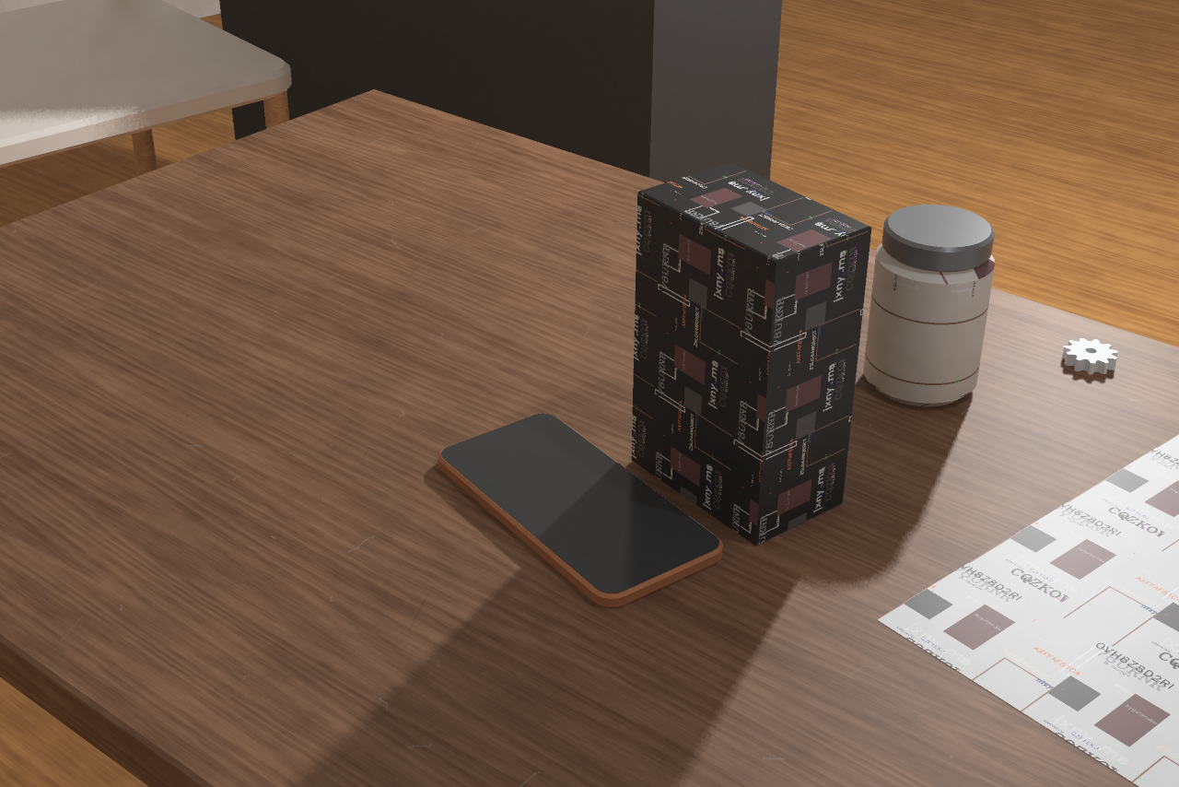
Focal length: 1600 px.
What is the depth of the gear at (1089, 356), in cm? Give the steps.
Actual size ≈ 3.0 cm
Endpoints: (1064, 351), (1115, 361)
Size in the image = √((1115 − 1064)² + (361 − 351)²) = 52 px
Depth = focal length × actual size ÷ size in the image = 1600 × 3.0 ÷ 52 = 92.3 cm
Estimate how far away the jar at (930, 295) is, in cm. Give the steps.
Actual size ≈ 11.5 cm
Endpoints: (917, 406), (942, 205)
Size in the image = √((942 − 917)² + (406 − 205)²) = 203 px
Depth = focal length × actual size ÷ size in the image = 1600 × 11.5 ÷ 203 = 90.6 cm
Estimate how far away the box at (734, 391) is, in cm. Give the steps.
Actual size ≈ 17.7 cm
Endpoints: (721, 522), (758, 175)
Size in the image = √((758 − 721)² + (522 − 175)²) = 349 px
Depth = focal length × actual size ÷ size in the image = 1600 × 17.7 ÷ 349 = 81.1 cm
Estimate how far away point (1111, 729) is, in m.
0.69
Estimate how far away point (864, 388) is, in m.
0.94
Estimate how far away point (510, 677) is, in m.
0.72
